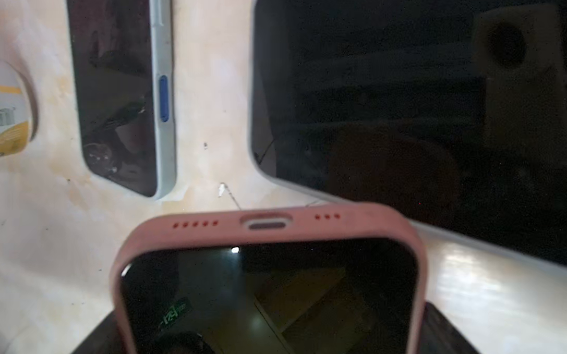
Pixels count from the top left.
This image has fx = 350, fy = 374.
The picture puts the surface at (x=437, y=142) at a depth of 10.5 centimeters.
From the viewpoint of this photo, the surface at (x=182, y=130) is 17.2 centimeters away.
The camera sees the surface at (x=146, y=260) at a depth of 8.0 centimeters.
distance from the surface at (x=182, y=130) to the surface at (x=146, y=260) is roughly 10.2 centimeters
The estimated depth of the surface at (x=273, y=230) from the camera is 7.9 centimeters.
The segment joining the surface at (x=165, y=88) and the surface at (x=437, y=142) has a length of 12.1 centimeters.
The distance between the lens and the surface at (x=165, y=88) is 16.2 centimeters.
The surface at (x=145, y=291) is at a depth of 8.4 centimeters.
